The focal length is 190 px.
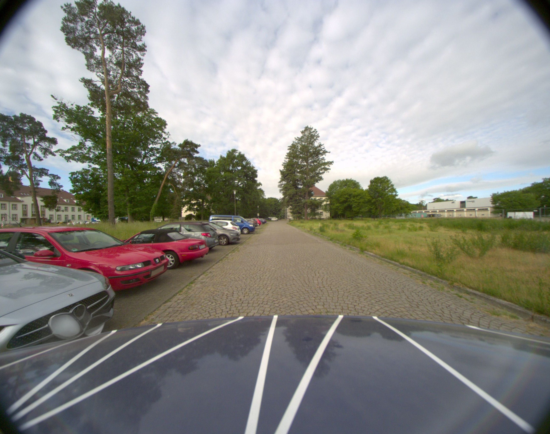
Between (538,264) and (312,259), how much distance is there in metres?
6.90

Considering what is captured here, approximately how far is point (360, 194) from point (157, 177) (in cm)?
5524

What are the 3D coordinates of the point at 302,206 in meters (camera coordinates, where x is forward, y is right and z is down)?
(61.08, 8.22, -4.00)

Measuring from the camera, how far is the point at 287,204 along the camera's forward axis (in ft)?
203

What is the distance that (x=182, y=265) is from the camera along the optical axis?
604 cm

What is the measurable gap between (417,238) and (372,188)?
38.9 metres

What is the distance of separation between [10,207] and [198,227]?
110945mm

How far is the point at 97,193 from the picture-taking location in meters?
56.6

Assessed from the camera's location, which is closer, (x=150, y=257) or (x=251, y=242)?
(x=150, y=257)

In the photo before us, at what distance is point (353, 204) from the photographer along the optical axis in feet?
206

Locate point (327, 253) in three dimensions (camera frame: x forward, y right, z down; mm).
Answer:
(8964, 2375, 1601)

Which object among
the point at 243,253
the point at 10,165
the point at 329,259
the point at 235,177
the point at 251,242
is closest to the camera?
the point at 329,259

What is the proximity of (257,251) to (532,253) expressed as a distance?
416 inches

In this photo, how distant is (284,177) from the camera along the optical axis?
61.8 m

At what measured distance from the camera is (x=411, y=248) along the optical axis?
9.48 metres

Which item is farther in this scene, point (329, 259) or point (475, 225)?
point (475, 225)

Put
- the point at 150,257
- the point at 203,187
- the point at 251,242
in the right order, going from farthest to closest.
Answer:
the point at 203,187 > the point at 251,242 > the point at 150,257

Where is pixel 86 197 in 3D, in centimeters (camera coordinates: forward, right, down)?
(5437, -5331, -599)

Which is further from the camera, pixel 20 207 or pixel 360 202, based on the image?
pixel 20 207

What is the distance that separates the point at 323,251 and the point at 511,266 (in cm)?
613

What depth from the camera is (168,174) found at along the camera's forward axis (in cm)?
4172

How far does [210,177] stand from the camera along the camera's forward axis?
5695 cm

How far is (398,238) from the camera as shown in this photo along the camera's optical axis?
1348cm
